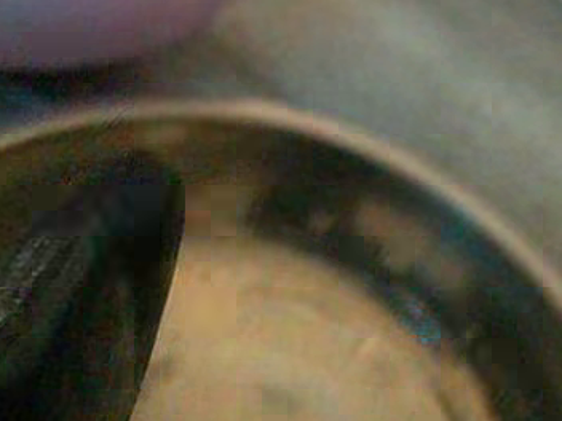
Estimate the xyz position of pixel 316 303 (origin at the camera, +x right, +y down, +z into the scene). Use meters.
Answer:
(0.008, 0.019, 0.137)

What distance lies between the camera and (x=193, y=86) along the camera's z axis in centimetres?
16.5

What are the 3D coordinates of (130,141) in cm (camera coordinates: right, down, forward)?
(-2.8, -1.3, 12.2)

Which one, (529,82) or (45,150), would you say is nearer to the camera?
(45,150)

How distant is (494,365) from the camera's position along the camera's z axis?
133 mm

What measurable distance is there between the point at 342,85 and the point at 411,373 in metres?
0.087

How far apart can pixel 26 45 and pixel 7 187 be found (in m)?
0.028

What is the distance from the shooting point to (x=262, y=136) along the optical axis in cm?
13.4

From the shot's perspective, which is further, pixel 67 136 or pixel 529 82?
pixel 529 82

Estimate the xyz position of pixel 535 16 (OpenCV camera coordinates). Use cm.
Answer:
(10.7, -8.2, 25.7)

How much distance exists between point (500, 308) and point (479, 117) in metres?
0.080

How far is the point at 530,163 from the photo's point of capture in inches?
7.49

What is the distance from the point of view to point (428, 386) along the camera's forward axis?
13.2 centimetres

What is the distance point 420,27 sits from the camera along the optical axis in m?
0.220

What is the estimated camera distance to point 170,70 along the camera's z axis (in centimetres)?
16.6

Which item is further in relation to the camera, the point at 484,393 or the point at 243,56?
the point at 243,56

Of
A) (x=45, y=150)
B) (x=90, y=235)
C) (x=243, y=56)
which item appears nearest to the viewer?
(x=90, y=235)

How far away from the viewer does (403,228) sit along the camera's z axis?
0.140 meters

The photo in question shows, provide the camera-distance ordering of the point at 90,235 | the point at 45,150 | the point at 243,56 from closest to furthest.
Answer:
the point at 90,235, the point at 45,150, the point at 243,56

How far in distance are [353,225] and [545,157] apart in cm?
8.8

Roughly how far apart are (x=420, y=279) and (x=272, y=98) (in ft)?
0.210

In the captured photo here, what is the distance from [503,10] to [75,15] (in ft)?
0.636

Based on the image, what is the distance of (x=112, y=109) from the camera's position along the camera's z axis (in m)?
0.120
